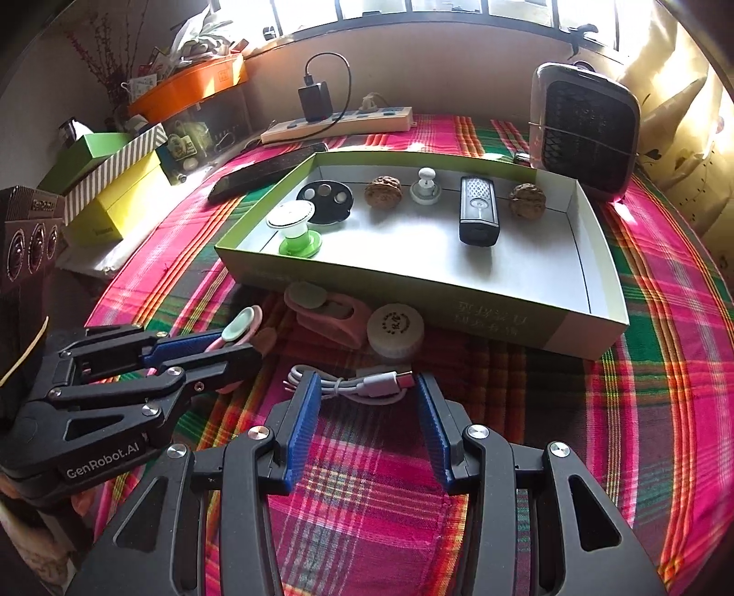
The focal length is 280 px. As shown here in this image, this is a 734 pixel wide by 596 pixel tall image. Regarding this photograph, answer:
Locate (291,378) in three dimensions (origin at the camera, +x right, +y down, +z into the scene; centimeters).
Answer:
(-3.8, 3.6, 13.8)

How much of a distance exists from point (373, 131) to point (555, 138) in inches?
10.56

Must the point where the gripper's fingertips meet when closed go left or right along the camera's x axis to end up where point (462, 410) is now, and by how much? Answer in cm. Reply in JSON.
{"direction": "right", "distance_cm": 3.3}

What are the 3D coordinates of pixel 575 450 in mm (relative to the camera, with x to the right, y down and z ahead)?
(99, 67, 92)

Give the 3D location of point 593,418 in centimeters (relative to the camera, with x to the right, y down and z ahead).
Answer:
(11.4, 5.5, 9.8)

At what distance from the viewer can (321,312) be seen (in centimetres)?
13.8

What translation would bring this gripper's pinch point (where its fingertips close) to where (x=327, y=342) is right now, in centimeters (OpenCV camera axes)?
(-2.2, -1.7, 2.2)

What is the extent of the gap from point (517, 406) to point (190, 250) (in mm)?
298

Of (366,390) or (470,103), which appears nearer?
(366,390)

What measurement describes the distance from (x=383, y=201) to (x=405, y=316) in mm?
112

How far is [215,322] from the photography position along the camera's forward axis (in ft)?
0.572

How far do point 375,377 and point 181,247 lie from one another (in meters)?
0.256

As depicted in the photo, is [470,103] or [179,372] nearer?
[179,372]

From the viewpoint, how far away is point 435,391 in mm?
100

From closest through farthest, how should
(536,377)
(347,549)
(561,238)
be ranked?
(347,549), (536,377), (561,238)

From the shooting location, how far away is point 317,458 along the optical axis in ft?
0.374

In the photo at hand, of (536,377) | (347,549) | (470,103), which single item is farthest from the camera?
(470,103)

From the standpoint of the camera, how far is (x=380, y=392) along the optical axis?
0.119 metres

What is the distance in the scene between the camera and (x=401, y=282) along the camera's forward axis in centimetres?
12.6

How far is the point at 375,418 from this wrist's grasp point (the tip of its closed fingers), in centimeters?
1.6

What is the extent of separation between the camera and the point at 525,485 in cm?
6.1

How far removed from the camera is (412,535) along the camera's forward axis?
87 mm

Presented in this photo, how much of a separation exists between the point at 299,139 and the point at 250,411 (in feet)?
1.398

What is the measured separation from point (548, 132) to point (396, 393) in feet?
0.859

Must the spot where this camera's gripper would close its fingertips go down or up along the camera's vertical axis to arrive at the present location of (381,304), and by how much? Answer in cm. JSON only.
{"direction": "up", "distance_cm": 3.8}

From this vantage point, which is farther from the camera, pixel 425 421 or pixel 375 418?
pixel 375 418

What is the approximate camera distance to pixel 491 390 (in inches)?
4.75
